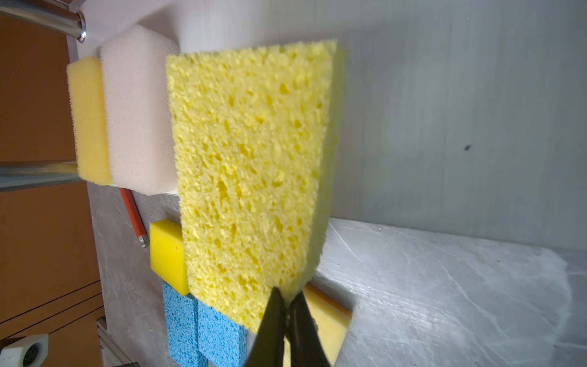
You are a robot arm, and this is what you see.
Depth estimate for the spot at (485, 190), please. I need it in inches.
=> 3.1 in
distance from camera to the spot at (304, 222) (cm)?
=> 7.0 cm
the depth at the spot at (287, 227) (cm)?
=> 7.4 cm
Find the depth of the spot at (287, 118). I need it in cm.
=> 6.3 cm
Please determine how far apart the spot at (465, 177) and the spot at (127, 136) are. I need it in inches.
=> 8.4 in
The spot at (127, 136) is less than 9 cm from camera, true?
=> no
